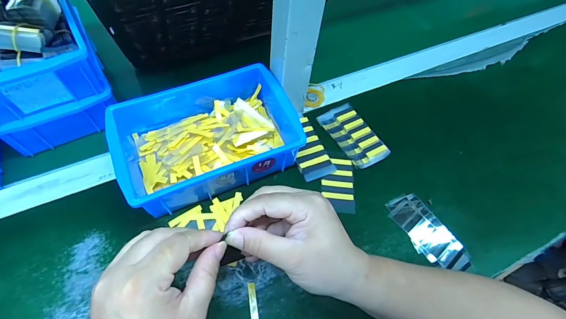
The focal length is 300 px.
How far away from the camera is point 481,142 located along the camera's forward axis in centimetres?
43.5

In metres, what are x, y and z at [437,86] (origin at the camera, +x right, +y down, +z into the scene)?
(0.258, -0.122, 0.506)

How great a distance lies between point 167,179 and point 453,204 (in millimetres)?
352

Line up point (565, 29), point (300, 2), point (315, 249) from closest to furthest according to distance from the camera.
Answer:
point (315, 249)
point (300, 2)
point (565, 29)

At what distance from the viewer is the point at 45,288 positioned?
301mm

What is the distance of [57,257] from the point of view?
31.7 cm

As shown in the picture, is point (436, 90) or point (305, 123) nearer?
point (305, 123)

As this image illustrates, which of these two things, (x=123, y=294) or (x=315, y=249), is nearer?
(x=123, y=294)

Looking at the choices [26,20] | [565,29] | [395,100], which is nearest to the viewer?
[26,20]

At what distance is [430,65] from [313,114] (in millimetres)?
242

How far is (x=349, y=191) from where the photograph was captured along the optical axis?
0.38 m

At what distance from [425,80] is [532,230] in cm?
26.3

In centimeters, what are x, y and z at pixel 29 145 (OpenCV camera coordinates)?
(-30.9, -1.7, 36.6)

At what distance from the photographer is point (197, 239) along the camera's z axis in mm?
212

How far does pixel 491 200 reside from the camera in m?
0.39

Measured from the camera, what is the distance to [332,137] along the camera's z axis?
1.379ft

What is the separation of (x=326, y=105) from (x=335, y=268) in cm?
27.8

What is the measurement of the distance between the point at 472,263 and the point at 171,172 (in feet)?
1.19

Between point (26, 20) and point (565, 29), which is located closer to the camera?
point (26, 20)

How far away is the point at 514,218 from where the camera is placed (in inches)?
15.04

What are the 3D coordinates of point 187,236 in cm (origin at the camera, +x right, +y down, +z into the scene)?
(-6.6, 5.3, 20.6)

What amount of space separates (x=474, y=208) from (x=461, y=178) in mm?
44

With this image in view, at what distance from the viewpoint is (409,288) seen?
239 mm
